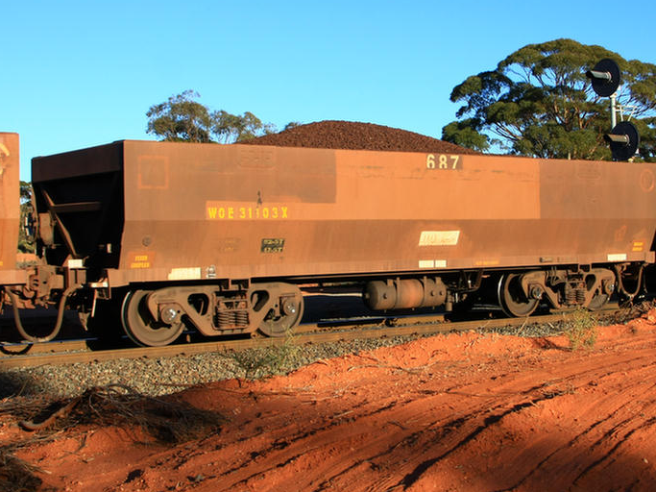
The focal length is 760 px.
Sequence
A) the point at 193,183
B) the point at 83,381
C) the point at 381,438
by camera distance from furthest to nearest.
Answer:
the point at 193,183 > the point at 83,381 > the point at 381,438

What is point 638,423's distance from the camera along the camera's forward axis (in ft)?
19.2

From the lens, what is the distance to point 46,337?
11805 millimetres

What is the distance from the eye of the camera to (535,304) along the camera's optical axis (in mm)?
14874

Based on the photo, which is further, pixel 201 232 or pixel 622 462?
pixel 201 232

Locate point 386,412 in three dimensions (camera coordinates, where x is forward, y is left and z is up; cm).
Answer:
(644, -50, -141)

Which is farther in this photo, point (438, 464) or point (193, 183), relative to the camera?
point (193, 183)

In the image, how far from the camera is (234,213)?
11.6 metres

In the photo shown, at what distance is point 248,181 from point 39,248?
11.6ft

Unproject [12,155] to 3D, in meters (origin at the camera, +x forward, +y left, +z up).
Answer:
(10.67, 4.23, 1.22)

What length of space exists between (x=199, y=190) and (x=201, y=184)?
9 cm

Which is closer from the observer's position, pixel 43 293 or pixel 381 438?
pixel 381 438

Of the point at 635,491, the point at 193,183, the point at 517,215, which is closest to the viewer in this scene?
the point at 635,491

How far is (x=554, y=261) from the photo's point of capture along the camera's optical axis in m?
14.5

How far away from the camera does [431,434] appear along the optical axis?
18.8ft

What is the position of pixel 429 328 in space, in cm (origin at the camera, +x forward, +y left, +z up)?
(1286, -173, -139)

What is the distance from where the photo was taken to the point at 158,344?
11794 mm

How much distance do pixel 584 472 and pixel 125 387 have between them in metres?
3.88

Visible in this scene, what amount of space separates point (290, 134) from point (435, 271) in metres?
22.3

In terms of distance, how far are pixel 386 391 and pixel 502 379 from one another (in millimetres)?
1237

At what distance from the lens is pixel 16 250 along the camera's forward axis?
1083 cm

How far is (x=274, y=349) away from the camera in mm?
10383

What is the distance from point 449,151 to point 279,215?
22.5 m
